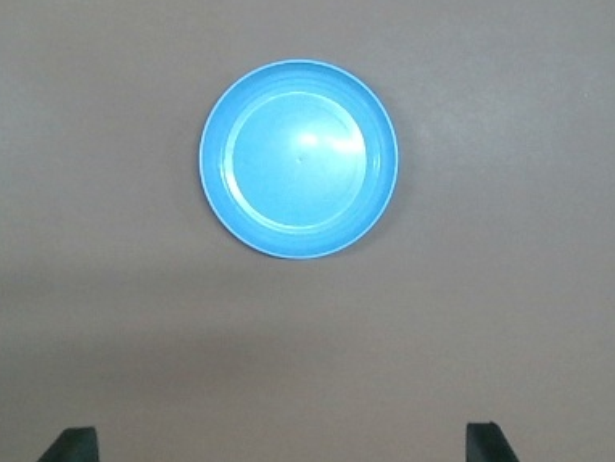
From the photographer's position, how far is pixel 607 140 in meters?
0.633

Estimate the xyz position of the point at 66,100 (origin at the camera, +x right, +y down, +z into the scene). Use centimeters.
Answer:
(-24.7, -13.4, 64.1)

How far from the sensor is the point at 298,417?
66.4cm

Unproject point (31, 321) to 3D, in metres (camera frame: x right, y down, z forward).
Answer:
(-0.289, 0.094, 0.662)

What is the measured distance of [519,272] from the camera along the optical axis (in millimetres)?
646

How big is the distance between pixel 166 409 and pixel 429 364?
28.0 cm

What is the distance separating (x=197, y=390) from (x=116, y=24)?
38.8cm

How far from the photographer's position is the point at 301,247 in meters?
0.632

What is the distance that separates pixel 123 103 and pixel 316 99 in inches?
7.83

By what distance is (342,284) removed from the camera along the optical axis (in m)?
0.651

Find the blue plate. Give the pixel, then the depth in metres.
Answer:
(300,160), 0.632 metres

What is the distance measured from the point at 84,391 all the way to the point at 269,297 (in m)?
0.220

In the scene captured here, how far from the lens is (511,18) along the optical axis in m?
0.625

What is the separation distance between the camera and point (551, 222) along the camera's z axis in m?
0.641

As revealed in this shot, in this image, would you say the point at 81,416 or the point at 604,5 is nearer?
the point at 604,5

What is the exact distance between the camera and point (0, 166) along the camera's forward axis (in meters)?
0.649

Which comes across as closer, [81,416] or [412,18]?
[412,18]
